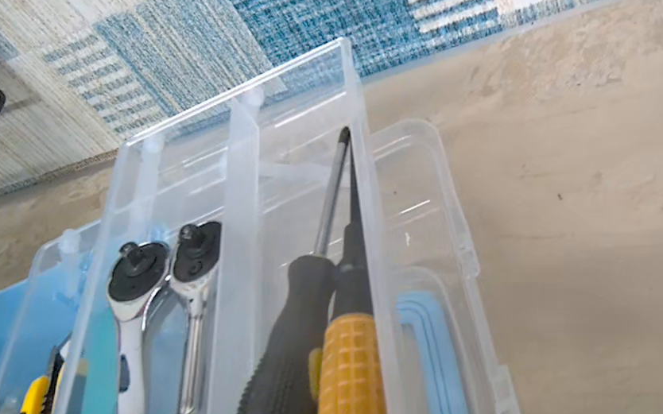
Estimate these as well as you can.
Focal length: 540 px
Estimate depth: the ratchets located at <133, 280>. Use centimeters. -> 23.2
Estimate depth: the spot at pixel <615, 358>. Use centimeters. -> 22.9
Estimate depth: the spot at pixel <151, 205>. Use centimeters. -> 26.9
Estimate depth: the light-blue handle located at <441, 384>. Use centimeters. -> 27.2
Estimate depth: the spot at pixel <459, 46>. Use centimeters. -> 44.9
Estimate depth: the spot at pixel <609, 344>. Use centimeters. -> 23.5
